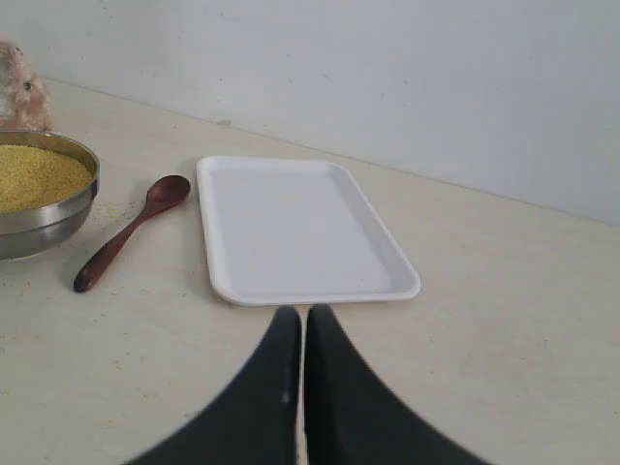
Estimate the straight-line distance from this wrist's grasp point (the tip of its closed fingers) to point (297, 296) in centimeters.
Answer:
28.7

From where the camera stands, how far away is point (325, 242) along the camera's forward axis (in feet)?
1.63

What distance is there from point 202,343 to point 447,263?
0.28 metres

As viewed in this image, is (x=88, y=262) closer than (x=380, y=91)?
Yes

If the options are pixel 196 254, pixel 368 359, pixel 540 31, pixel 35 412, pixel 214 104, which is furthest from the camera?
pixel 214 104

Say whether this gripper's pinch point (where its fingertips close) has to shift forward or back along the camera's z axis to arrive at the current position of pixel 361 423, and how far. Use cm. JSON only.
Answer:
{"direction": "back", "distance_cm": 5.1}

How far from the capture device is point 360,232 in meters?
0.53

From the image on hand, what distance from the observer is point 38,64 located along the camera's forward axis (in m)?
0.72

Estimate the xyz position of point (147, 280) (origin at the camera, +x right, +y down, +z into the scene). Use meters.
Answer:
(-0.133, 0.057, 0.399)

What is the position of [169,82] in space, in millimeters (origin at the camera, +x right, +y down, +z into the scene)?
(-201, -187, 694)

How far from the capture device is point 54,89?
69.6 centimetres

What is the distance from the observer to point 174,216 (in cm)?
48.4

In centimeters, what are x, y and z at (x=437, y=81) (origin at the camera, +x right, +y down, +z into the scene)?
(16.6, -16.7, 61.6)

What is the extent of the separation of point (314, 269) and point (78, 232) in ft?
0.71

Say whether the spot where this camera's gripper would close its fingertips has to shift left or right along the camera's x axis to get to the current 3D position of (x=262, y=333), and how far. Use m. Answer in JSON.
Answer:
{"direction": "left", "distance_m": 0.035}

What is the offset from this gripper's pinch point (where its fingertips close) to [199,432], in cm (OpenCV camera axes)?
(-1.4, -0.2, -5.4)

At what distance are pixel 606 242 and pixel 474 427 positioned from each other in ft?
1.35

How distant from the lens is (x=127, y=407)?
11.87 inches

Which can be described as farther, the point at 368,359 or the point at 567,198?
the point at 567,198

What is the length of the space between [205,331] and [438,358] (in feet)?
0.61

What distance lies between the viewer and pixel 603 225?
2.201ft

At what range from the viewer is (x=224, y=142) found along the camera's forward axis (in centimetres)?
65.5

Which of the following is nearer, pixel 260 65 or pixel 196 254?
pixel 196 254

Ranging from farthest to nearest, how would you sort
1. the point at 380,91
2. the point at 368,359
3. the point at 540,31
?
1. the point at 380,91
2. the point at 540,31
3. the point at 368,359

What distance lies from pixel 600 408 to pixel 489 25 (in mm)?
420

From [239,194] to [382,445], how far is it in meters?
0.49

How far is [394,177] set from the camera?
67.0cm
